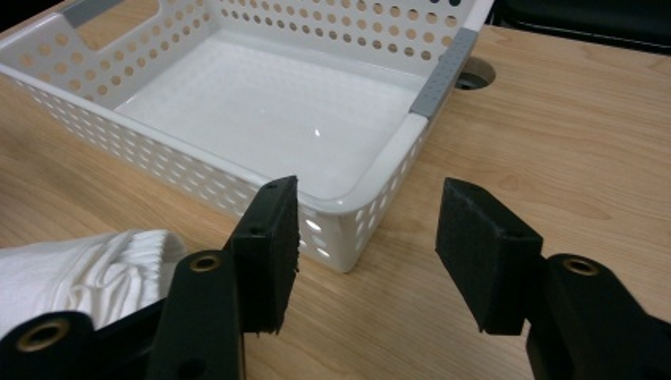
<question>Camera-to-surface at column 429, row 314 range?
A) 18.3 centimetres
B) 12.8 centimetres
C) 8.9 centimetres
D) 26.2 centimetres</question>
<answer>A)</answer>
<question>Please report the distance between the lens and the basket at pixel column 348, row 206.
A) 3.6 centimetres
B) 8.6 centimetres
C) 5.6 centimetres
D) 13.2 centimetres</question>
<answer>D)</answer>
<question>I want to know how far the surface at column 358, row 16 is from the camera.
A) 208.0 centimetres
B) 55.6 centimetres
C) 107.6 centimetres
D) 28.8 centimetres</question>
<answer>D)</answer>
<question>Need to know the nearer one: the surface at column 266, row 117 or the surface at column 515, row 182.
A) the surface at column 515, row 182
B) the surface at column 266, row 117</question>
<answer>A)</answer>
<question>Does the surface at column 606, row 121 or the surface at column 284, row 187 sit farther from the camera?
A) the surface at column 284, row 187
B) the surface at column 606, row 121</question>
<answer>B)</answer>
